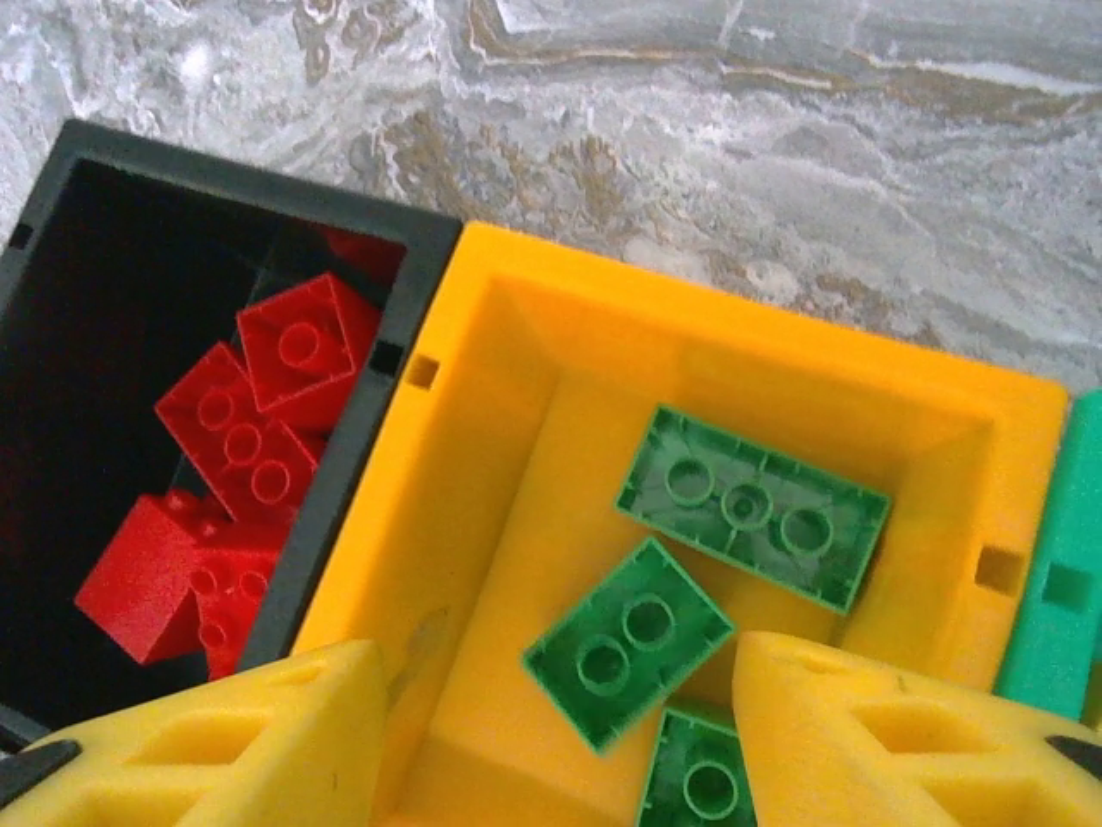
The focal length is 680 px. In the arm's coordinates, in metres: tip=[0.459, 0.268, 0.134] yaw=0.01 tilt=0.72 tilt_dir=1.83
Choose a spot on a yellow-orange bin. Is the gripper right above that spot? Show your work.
Yellow-orange bin: at (500, 345)
Spot straight below the gripper: (630, 628)
Gap right in the image ≈ -0.023 m
Gap up in the image ≈ 0.066 m
Image right, in the arm's axes = (cos(yaw), sin(yaw)) = (cos(0.01), sin(0.01)) = (1.000, 0.010)
Image up, in the arm's axes = (-sin(yaw), cos(yaw)) = (-0.010, 1.000)
Move = gap right · image right + gap up · image up = -0.023 · (1.000, 0.010) + 0.066 · (-0.010, 1.000) = (-0.024, 0.066) m
New position = tip + move = (0.459, 0.268) + (-0.024, 0.066) = (0.435, 0.334) m
Distance to move = √((-0.024)² + 0.066²) = 0.070 m
Lined up (within 0.02 m)? 0.070 ≥ 0.02, so no
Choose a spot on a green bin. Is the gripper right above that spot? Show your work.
Green bin: at (1051, 586)
Spot straight below the gripper: (630, 628)
Gap right in the image ≈ 0.076 m
Gap up in the image ≈ 0.009 m
Image right, in the arm's axes = (cos(yaw), sin(yaw)) = (cos(0.01), sin(0.01)) = (1.000, 0.010)
Image up, in the arm's axes = (-sin(yaw), cos(yaw)) = (-0.010, 1.000)
Move = gap right · image right + gap up · image up = 0.076 · (1.000, 0.010) + 0.009 · (-0.010, 1.000) = (0.076, 0.010) m
New position = tip + move = (0.459, 0.268) + (0.076, 0.010) = (0.535, 0.278) m
Distance to move = √(0.076² + 0.010²) = 0.077 m
Lined up (within 0.02 m)? 0.077 ≥ 0.02, so no
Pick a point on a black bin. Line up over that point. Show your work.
Black bin: at (259, 181)
Spot straight below the gripper: (630, 628)
Gap right in the image ≈ -0.077 m
Gap up in the image ≈ 0.107 m
Image right, in the arm's axes = (cos(yaw), sin(yaw)) = (cos(0.01), sin(0.01)) = (1.000, 0.010)
Image up, in the arm's axes = (-sin(yaw), cos(yaw)) = (-0.010, 1.000)
Move = gap right · image right + gap up · image up = -0.077 · (1.000, 0.010) + 0.107 · (-0.010, 1.000) = (-0.078, 0.106) m
New position = tip + move = (0.459, 0.268) + (-0.078, 0.106) = (0.381, 0.374) m
Distance to move = √((-0.078)² + 0.106²) = 0.132 m
Lined up before the move (within 0.02 m)? 0.132 ≥ 0.02, so no
